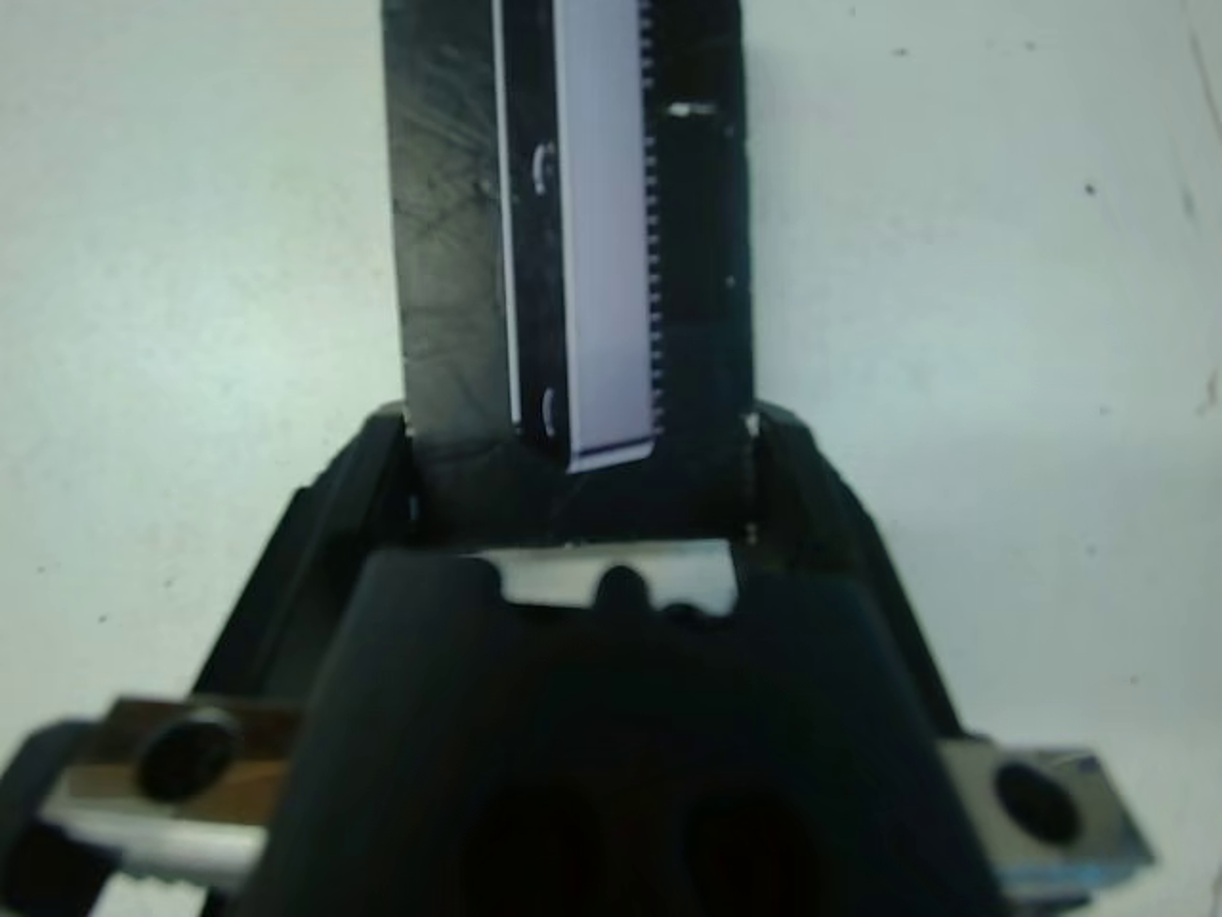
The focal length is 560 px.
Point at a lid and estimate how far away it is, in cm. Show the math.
Position in the image: (602, 211)
Opposite edges: (400, 275), (749, 262)
Apparent span = √((749 - 400)² + (275 - 262)²) = 349 px
Actual span ≈ 6.1 cm
Depth = focal length · actual span / apparent span = 560 · 6.1 / 349 = 9.8 cm
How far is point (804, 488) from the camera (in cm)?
8.7
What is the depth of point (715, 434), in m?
0.099
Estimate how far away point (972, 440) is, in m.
0.136
